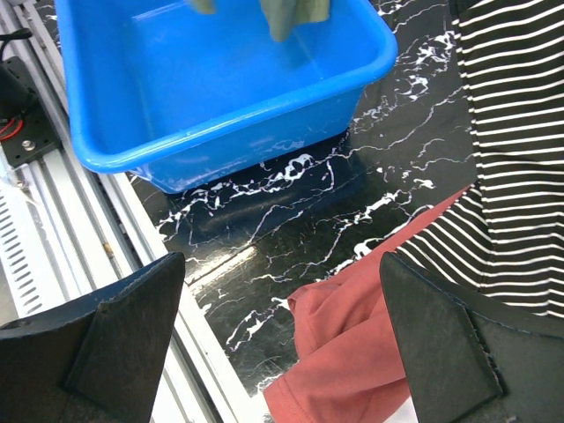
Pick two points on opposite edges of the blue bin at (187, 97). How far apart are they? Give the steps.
Actual size ≈ 28.5 cm
Edge pixels: (68, 96), (359, 96)
Size in the image = 359 - 68 = 291 px
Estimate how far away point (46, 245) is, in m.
0.407
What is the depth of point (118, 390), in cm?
9.1
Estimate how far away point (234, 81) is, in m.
0.475
